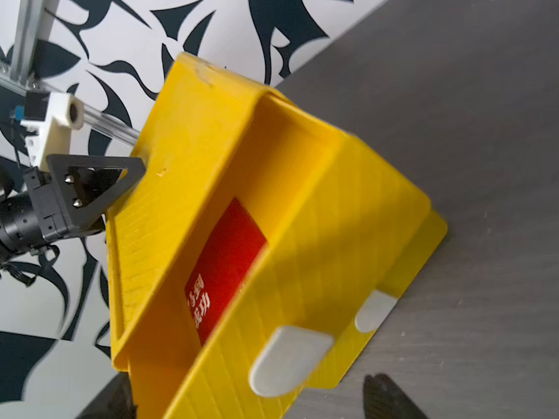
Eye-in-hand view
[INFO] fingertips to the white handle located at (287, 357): 2 inches
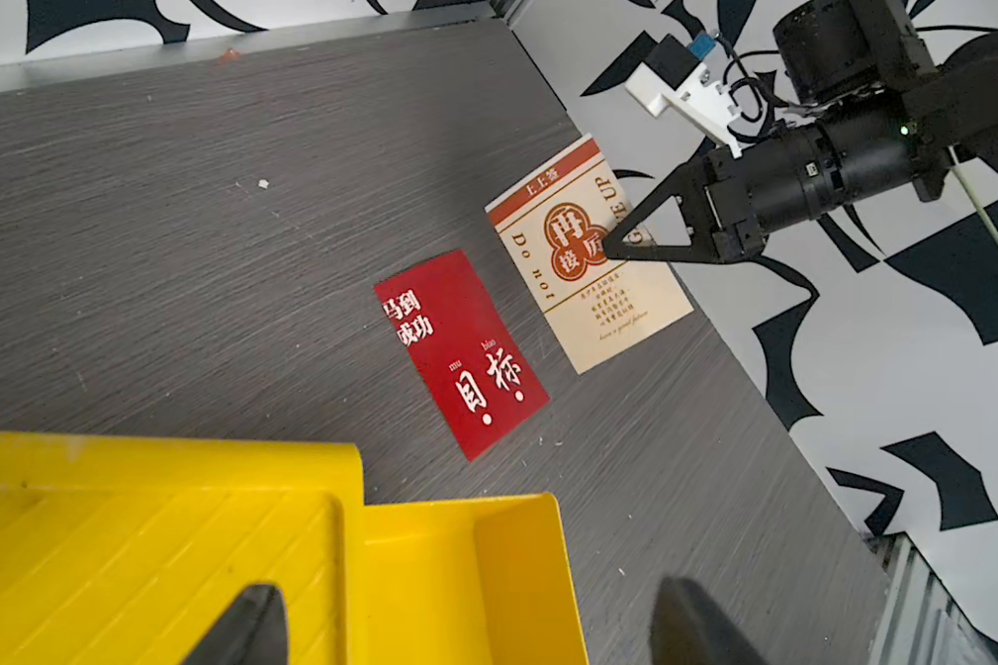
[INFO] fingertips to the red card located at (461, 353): 17 inches
